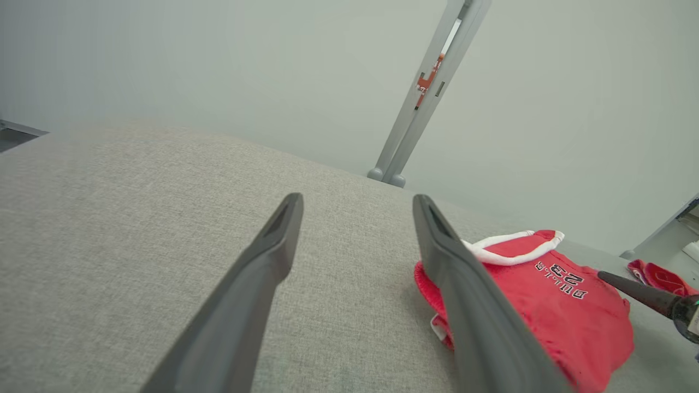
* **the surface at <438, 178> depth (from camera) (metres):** 0.744
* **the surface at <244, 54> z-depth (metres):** 0.566
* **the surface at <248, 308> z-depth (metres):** 0.062
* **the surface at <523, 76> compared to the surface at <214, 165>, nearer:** surface at <214, 165>
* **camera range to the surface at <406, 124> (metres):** 0.660
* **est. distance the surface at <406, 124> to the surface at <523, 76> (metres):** 0.279
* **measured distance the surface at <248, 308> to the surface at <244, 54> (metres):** 0.628
